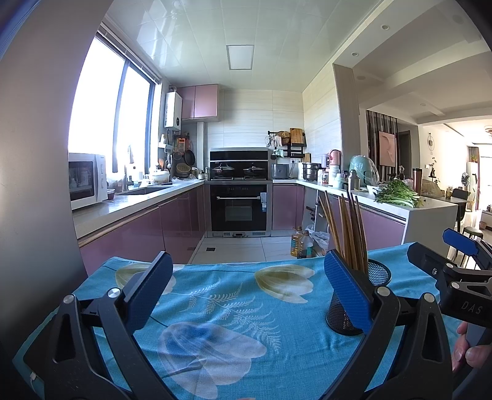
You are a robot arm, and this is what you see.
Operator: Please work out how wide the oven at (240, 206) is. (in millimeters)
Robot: 894 mm wide.
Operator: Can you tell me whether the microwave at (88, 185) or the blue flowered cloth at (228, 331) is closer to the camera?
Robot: The blue flowered cloth, I think.
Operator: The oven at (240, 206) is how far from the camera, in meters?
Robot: Maybe 2.574 m.
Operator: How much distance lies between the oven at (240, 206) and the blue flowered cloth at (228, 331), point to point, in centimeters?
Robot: 234.1 cm or so.
